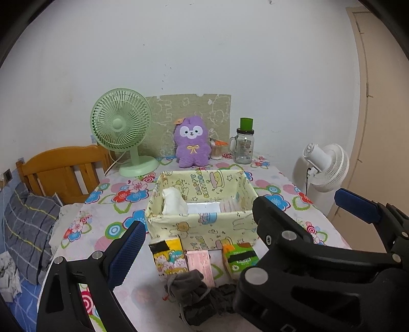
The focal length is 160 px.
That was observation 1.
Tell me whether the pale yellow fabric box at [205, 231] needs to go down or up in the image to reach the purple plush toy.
up
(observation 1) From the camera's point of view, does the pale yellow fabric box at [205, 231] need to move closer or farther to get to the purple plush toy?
farther
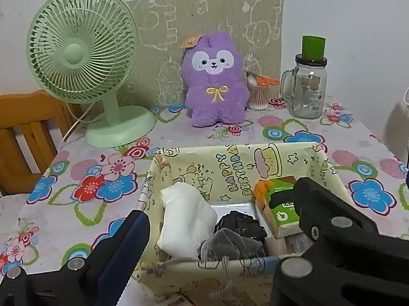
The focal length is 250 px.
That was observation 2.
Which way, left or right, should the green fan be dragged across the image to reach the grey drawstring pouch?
right
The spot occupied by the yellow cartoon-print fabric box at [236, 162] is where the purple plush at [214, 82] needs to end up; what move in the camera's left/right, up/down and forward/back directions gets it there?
right: 4.8 cm, then down: 15.1 cm, then back: 21.1 cm
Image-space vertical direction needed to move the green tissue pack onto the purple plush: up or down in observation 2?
up
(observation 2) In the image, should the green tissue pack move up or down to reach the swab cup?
up
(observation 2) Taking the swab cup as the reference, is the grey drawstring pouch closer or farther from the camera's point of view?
closer
